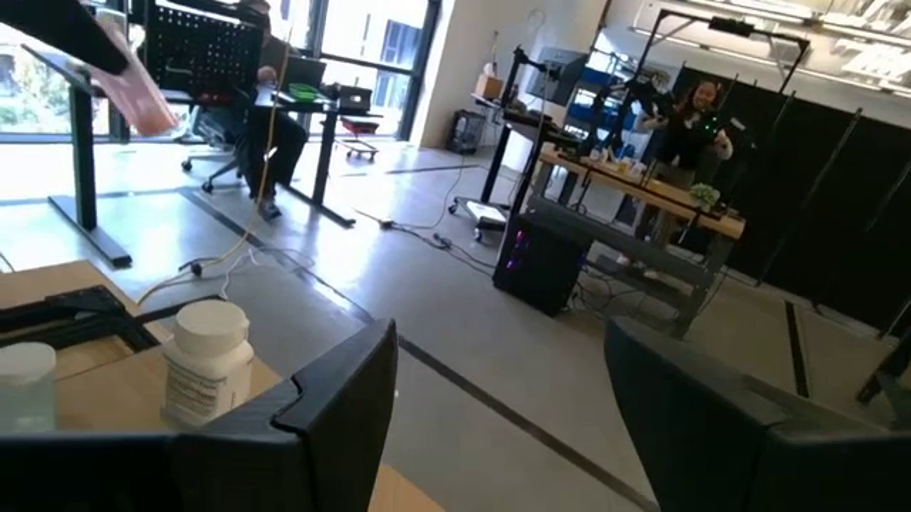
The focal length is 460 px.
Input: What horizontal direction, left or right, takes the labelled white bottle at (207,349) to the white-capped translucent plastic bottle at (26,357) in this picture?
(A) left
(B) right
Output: A
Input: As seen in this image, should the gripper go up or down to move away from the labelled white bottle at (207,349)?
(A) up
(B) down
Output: A
